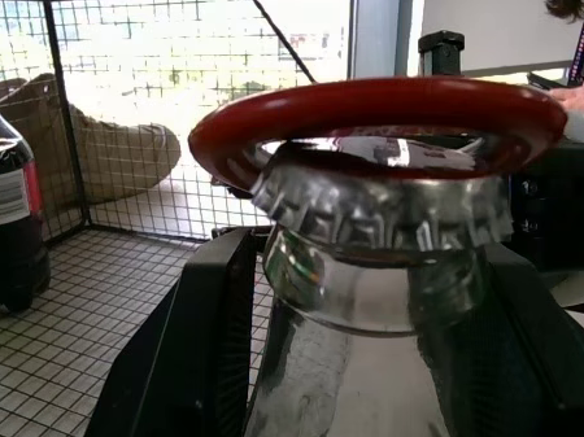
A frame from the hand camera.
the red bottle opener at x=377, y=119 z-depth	6 cm.
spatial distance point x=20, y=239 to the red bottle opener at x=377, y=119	32 cm.
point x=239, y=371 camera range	8 cm.
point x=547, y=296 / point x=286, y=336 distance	4 cm.
